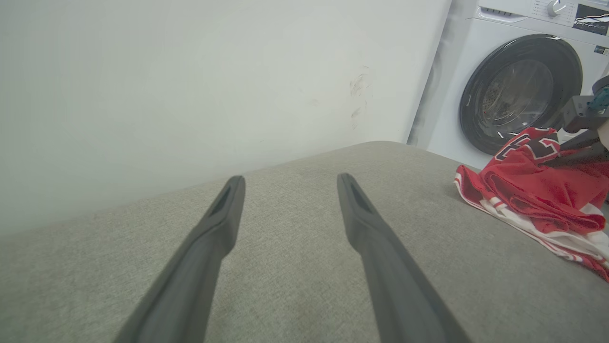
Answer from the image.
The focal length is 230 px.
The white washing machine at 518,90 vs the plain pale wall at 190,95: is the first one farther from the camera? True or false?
true
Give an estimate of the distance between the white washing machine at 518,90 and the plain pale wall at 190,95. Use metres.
1.239 m
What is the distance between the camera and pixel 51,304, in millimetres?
142 mm
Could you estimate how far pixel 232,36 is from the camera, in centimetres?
42.1 cm
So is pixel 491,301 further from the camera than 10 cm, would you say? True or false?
true
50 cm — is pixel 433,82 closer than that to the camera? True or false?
false
